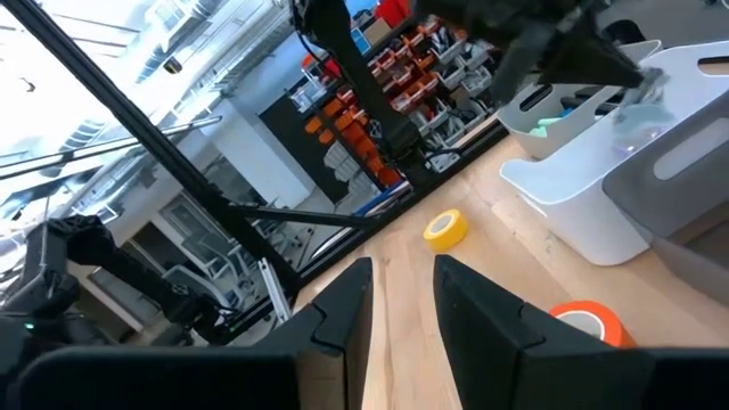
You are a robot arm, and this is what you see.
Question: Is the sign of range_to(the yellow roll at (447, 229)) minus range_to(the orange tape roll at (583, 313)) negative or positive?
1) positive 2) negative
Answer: 1

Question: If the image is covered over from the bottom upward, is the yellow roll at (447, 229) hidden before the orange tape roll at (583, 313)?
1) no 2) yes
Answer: 1

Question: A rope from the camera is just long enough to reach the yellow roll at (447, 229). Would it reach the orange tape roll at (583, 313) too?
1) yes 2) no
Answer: 1

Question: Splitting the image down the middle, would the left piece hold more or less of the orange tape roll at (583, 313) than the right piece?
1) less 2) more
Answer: 1

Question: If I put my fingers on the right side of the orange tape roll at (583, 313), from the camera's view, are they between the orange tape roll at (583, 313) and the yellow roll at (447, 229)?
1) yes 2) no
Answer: 2

